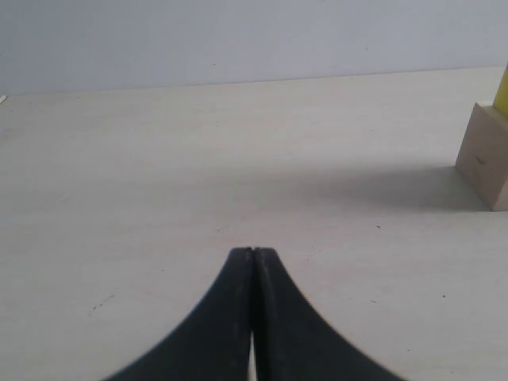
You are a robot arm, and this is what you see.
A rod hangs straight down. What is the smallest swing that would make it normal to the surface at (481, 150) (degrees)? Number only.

89

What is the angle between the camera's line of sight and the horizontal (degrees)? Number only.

38

